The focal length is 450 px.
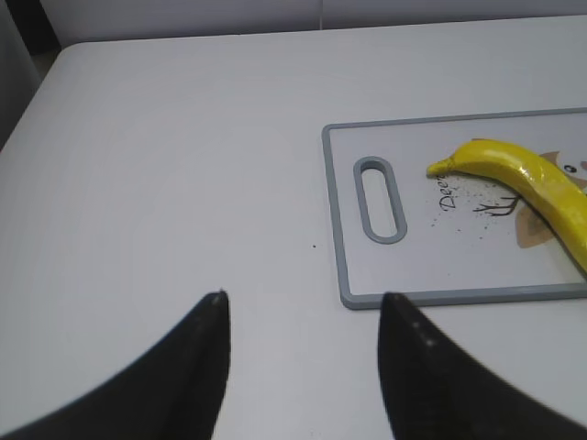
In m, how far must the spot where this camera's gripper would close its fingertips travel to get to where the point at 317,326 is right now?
0.25

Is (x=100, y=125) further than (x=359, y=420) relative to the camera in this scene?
Yes

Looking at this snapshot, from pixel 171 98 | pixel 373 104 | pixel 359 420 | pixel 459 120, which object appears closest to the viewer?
pixel 359 420

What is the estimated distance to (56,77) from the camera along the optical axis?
634 mm

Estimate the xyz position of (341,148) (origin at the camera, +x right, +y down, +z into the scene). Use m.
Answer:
(0.050, -0.063, 0.491)

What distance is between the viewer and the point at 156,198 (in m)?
0.47

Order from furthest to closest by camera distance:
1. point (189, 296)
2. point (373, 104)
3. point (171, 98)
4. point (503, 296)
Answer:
1. point (171, 98)
2. point (373, 104)
3. point (189, 296)
4. point (503, 296)

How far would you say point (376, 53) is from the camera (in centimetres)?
61.4

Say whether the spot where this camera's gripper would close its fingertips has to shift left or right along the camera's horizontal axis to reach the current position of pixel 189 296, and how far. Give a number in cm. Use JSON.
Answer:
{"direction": "left", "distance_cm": 9.5}

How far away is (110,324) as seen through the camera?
1.243ft

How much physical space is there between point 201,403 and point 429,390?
0.05 metres

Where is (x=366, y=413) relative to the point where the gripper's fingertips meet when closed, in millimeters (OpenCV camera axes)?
(47, 113, 199)

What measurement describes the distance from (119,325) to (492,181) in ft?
1.21

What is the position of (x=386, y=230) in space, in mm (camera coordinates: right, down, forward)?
(84, 22, 417)

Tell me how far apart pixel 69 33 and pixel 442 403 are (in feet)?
2.58

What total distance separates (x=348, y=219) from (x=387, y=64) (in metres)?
0.27

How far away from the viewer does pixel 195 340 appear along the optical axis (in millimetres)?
91

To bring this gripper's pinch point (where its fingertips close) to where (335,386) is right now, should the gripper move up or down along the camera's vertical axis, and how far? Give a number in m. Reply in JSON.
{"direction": "down", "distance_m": 0.100}

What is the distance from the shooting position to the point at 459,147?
0.45m

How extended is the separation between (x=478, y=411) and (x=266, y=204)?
390 millimetres

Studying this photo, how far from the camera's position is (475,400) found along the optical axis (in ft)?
0.23

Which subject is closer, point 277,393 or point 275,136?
point 277,393

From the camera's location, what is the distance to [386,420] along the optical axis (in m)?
0.32

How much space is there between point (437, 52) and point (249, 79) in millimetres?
252

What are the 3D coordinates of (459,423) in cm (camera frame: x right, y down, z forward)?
(2.4, 3.2, 6.6)

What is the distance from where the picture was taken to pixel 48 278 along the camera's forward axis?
1.357 feet

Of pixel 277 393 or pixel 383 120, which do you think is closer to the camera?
pixel 277 393
